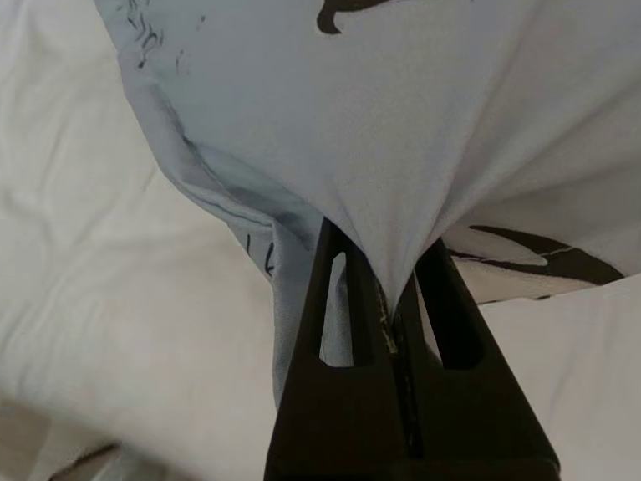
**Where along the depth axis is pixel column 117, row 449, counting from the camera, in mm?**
470

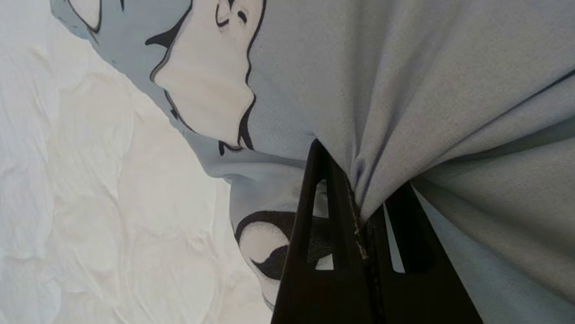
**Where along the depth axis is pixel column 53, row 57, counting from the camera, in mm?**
755

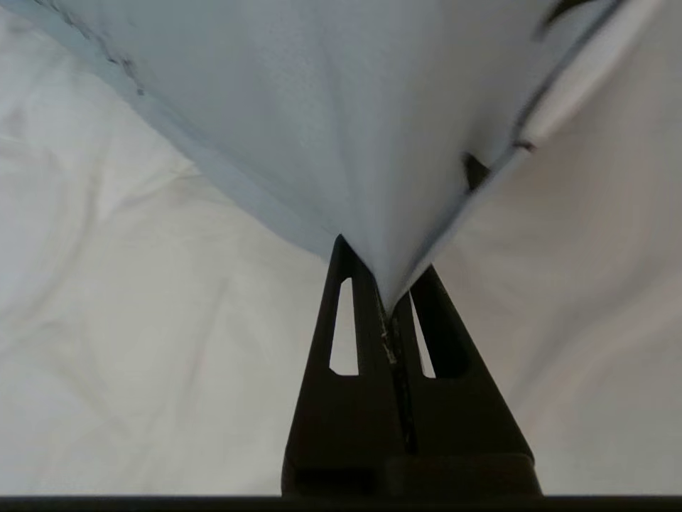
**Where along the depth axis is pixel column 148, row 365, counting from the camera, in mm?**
271

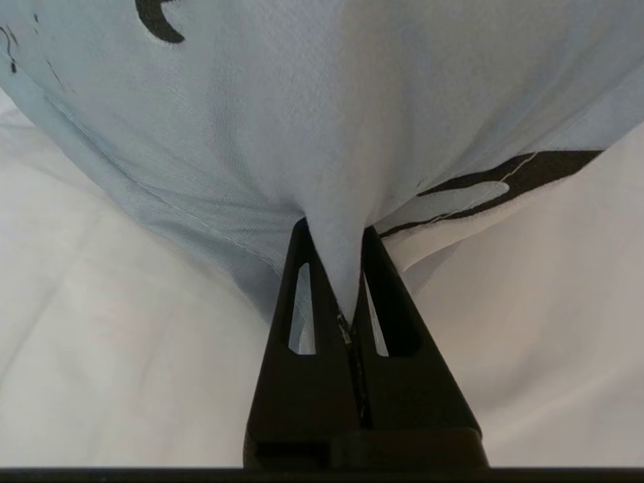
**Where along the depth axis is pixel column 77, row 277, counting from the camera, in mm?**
187

